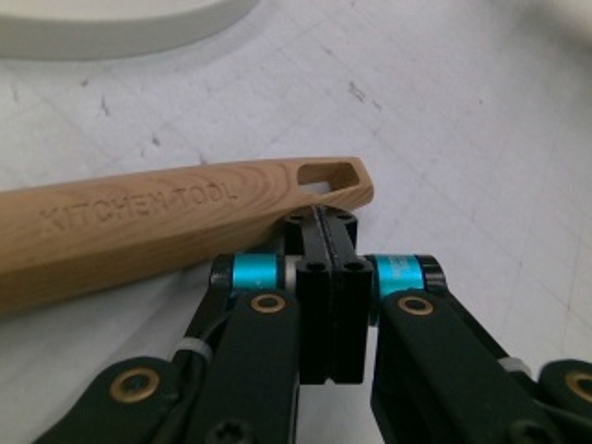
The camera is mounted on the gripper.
Between the surface at (234,60) and the surface at (119,154), the one that comes first in depth is the surface at (119,154).
By my estimate, the surface at (337,396) is 9.9 centimetres from the camera.
The camera is separated from the surface at (524,309) by 14.4 centimetres.
The straight-line distance between the surface at (559,69) and the surface at (337,396) is 26.2 centimetres.
The distance separating the surface at (119,154) and the surface at (385,158) is roughly 9.0 centimetres.
For the surface at (156,269) versus the surface at (385,158), the deeper object is the surface at (385,158).
